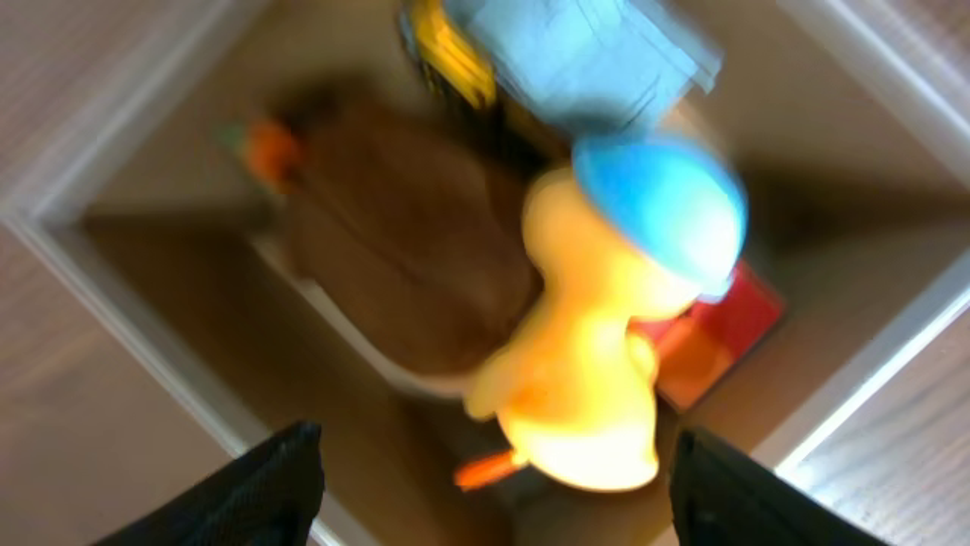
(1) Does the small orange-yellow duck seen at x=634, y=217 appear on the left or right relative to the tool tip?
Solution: right
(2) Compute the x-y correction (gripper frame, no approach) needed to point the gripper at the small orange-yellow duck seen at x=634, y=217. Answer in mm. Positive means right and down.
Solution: [36, -32]
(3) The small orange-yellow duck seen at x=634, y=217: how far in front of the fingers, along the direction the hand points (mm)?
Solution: 41
